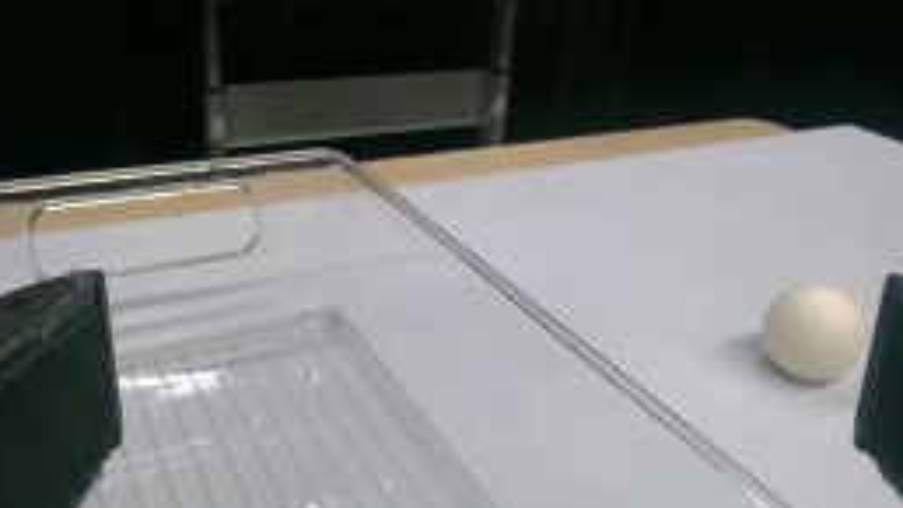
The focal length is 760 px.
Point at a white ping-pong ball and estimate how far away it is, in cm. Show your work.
Position in the image: (813, 334)
Edge pixels: (815, 285), (815, 380)
Span in the image = 380 - 285 = 95 px
True span ≈ 3.9 cm
Distance = focal length × true span / span in the image = 760 × 3.9 / 95 = 31.2 cm
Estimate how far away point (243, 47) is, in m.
1.75
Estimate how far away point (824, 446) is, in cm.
28.8
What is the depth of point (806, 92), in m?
1.09
